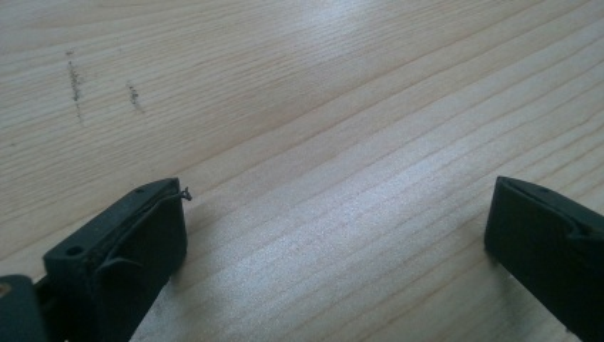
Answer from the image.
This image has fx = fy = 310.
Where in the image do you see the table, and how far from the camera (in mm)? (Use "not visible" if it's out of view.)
(x=321, y=107), 122 mm
